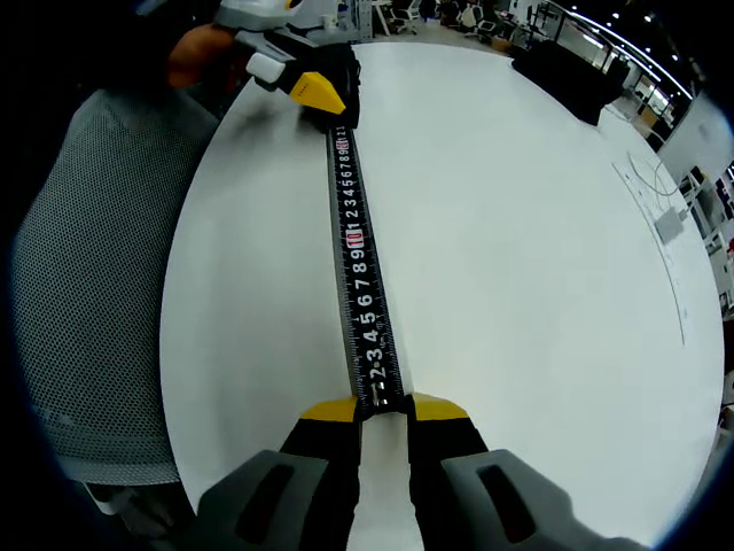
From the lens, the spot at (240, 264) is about 15.7 centimeters away.
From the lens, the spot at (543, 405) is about 11.9 centimeters away.
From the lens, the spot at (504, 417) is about 11.9 centimeters away.
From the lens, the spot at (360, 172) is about 17.0 centimeters away.
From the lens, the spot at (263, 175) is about 18.9 centimeters away.
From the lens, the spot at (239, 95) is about 27.5 centimeters away.
